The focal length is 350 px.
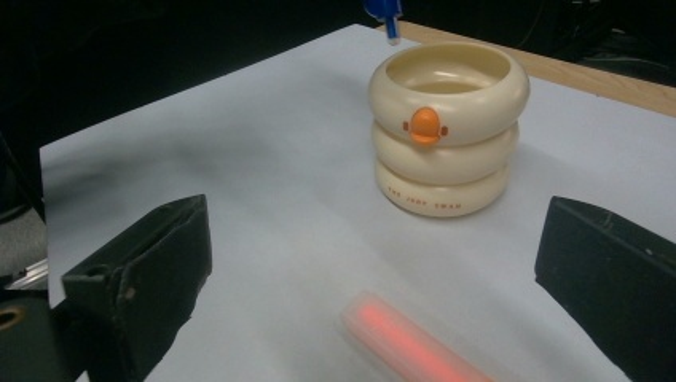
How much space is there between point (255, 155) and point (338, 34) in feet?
1.09

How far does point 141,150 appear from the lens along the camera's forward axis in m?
0.39

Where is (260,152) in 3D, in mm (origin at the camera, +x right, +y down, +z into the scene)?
(-79, -40, 357)

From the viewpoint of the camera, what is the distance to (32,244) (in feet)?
3.82

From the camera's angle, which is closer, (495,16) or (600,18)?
(495,16)

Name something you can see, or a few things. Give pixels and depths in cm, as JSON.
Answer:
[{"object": "orange core", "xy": [415, 338], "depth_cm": 18.4}]

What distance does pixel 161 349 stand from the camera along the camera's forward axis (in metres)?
0.07

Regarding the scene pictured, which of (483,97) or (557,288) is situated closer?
(557,288)

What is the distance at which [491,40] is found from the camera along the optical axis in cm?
142.7

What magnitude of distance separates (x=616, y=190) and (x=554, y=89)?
0.511ft

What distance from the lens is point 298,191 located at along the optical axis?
11.94 inches

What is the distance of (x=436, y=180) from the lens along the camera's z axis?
22.8 cm

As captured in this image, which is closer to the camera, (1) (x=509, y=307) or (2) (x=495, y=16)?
(1) (x=509, y=307)

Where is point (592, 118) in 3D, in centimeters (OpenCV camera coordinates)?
(23.9, -6.8, 32.2)

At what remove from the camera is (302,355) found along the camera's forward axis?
20.0 centimetres

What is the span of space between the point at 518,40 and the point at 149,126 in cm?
143.8

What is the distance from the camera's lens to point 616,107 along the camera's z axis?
331 mm

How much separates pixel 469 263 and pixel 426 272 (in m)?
0.03
